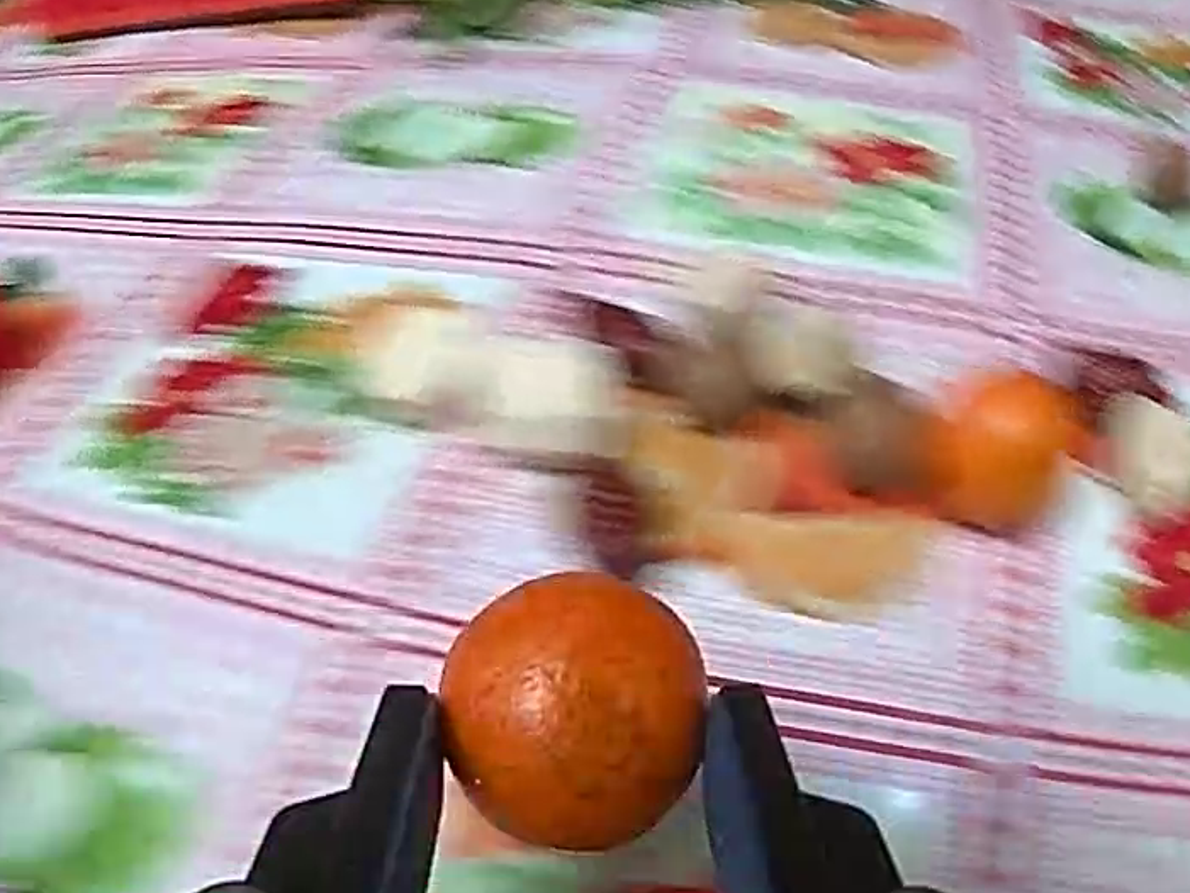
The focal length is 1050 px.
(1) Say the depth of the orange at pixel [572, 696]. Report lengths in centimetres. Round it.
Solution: 11
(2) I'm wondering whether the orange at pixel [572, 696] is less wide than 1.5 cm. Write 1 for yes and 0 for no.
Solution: 0
